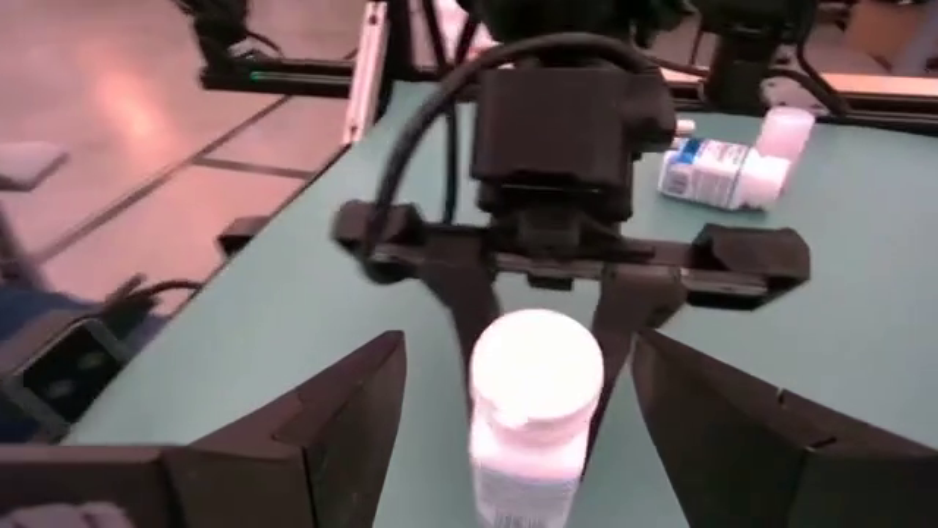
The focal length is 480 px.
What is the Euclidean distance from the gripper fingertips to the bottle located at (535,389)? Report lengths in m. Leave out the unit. 0.026
